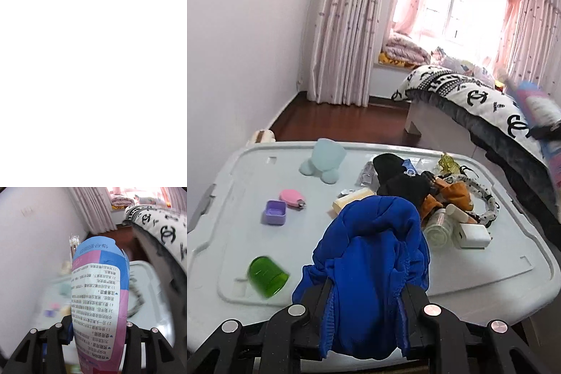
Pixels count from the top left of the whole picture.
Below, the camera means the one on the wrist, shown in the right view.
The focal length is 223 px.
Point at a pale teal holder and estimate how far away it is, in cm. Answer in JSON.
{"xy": [325, 160], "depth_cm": 39.7}
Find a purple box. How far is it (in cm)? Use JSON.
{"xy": [275, 212], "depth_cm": 29.6}
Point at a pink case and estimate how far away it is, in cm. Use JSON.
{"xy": [292, 197], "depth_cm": 34.2}
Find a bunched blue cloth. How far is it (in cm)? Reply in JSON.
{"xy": [375, 256], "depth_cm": 10.7}
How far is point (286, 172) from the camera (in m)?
0.40
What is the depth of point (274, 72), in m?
1.02
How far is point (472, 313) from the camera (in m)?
0.24
